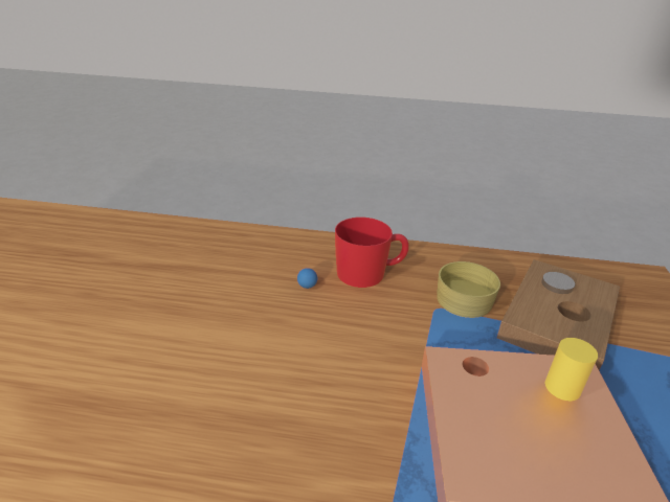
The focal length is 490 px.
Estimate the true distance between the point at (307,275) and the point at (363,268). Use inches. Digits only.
3
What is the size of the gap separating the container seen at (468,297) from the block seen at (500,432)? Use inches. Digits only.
4
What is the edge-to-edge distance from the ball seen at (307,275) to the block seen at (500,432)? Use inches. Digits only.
7
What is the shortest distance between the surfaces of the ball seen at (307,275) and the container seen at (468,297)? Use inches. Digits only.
6
